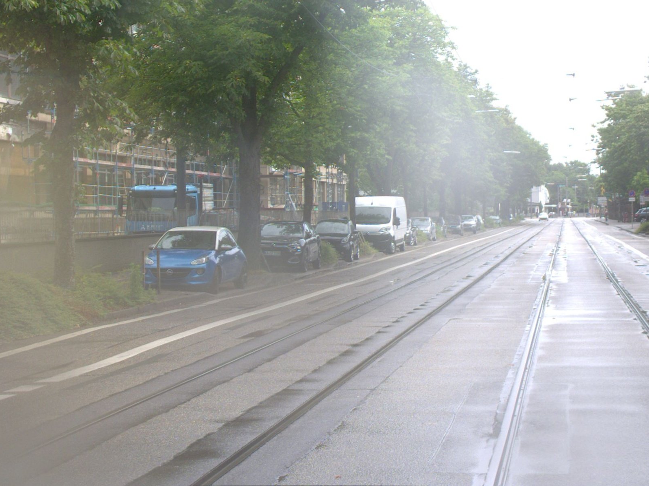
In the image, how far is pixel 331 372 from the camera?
13426 mm

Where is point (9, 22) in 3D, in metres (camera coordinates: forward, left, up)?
(21.30, 4.84, 3.38)

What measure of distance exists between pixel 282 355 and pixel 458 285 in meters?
15.0

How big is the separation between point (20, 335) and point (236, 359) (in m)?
5.20

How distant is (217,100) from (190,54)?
212 cm

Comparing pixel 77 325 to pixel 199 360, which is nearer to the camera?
pixel 199 360

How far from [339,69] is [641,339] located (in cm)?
2492

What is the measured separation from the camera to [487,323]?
19.2 metres

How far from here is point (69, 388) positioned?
1304 centimetres

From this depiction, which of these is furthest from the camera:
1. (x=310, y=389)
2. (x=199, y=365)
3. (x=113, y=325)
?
(x=113, y=325)

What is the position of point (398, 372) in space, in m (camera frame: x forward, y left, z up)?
(13.46, -0.71, -1.24)

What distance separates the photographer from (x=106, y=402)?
11.6 meters

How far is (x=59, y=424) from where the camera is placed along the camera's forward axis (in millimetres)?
10478

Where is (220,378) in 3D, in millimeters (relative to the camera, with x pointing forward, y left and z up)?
(13131, 986, -1273)

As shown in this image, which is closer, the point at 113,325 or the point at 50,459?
the point at 50,459

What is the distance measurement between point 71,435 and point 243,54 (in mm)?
23250

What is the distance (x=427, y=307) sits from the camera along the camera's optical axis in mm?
23092

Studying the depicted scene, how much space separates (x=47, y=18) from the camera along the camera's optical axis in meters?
22.1

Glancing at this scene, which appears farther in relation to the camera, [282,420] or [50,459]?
[282,420]

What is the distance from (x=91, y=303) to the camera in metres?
22.5

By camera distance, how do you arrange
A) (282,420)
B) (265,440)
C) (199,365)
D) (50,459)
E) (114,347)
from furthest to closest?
(114,347), (199,365), (282,420), (265,440), (50,459)

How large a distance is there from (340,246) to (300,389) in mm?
33730

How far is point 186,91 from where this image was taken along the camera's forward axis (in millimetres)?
32275
